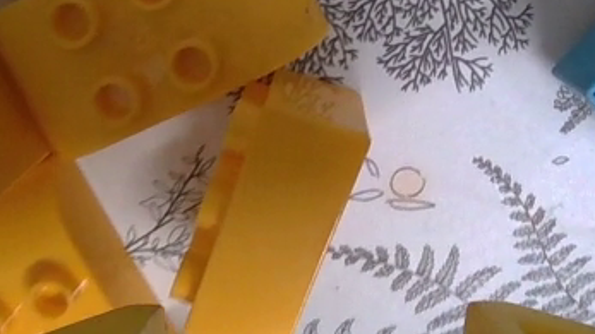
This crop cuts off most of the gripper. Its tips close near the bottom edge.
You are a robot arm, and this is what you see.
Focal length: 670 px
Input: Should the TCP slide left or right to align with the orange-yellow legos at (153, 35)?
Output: For the orange-yellow legos at (153, 35), it's left.
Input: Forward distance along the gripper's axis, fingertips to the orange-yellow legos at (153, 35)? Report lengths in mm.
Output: Roughly 43 millimetres ahead of the tips.
